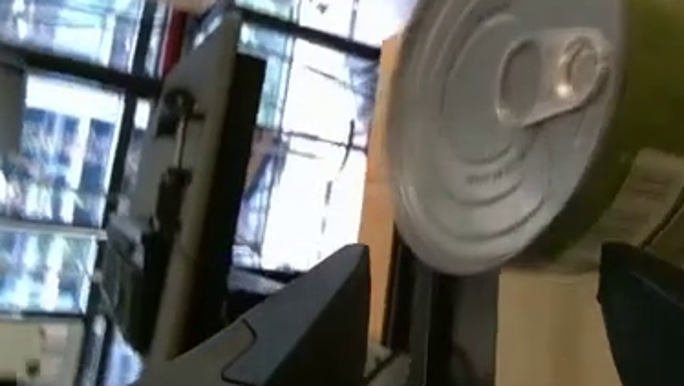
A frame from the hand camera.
From the camera, how far is the green-labelled tin at [575, 92]?
Roughly 0.11 metres

Find the difference in distance from the camera, the spot at [114, 141] versus the spot at [410, 284].
Roughly 2.61 metres

What is the distance between the camera and the spot at [633, 385]?
Roughly 0.09 metres

The spot at [302, 227] is how far from the camera?
Roughly 3.09 metres

How far are the green-labelled tin at [575, 92] and the spot at [342, 147] from each other?
Roughly 2.91 metres

Is the gap between the camera and the spot at [63, 8] smaller than 2 metres?
No

